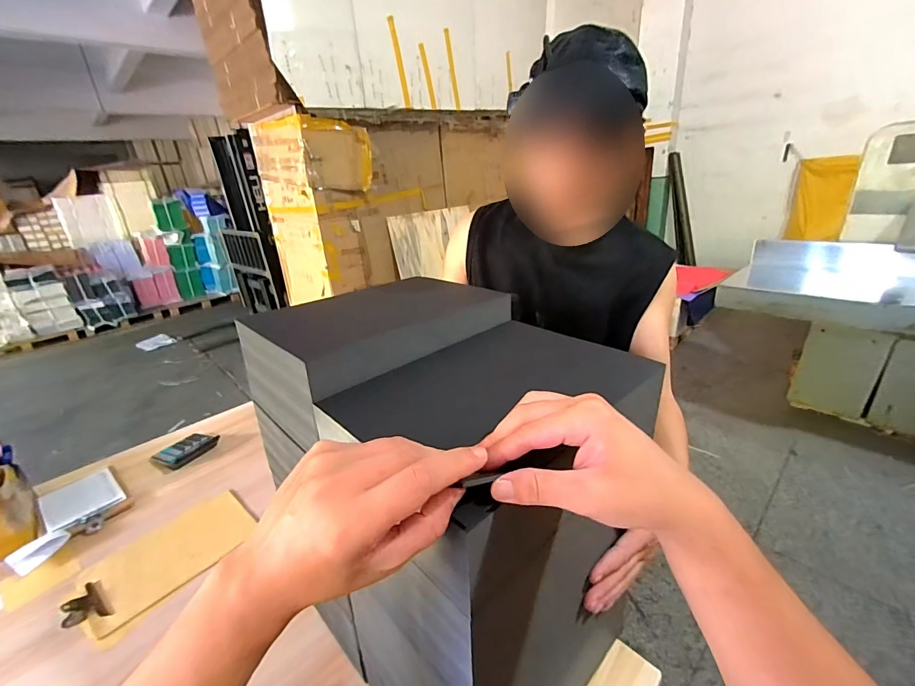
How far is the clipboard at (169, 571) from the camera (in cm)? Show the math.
Endpoints: (62, 626), (242, 503)
Real size ≈ 40.5 cm
Size in the image = sqrt((242 - 62)^2 + (626 - 503)^2) = 218 px
Focal length ≈ 400 px
Depth = focal length * real size / size in the image = 400 * 40.5 / 218 = 74.3 cm
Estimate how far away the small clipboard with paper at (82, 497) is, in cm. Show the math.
Endpoints: (44, 525), (124, 489)
Real size ≈ 18.9 cm
Size in the image = sqrt((124 - 44)^2 + (525 - 489)^2) = 88 px
Depth = focal length * real size / size in the image = 400 * 18.9 / 88 = 85.9 cm
